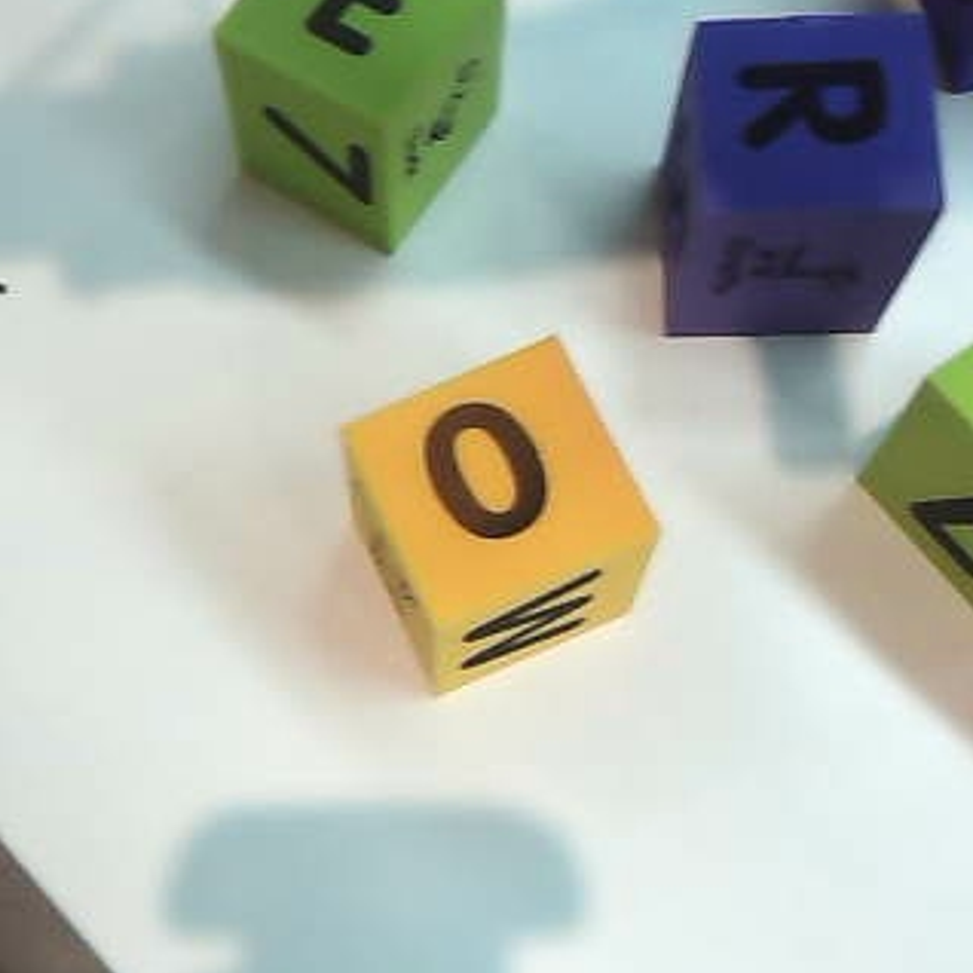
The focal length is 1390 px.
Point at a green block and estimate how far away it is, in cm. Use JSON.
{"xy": [362, 62], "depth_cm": 31.1}
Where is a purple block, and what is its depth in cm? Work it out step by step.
Location: (803, 172)
Endpoints: (801, 19), (801, 331)
Size in the image = 331 - 19 = 312 px
Actual size ≈ 6.7 cm
Depth = focal length · actual size / size in the image = 1390 · 6.7 / 312 = 29.8 cm
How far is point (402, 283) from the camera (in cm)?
35.3
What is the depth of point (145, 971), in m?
0.312
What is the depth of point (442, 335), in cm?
34.8
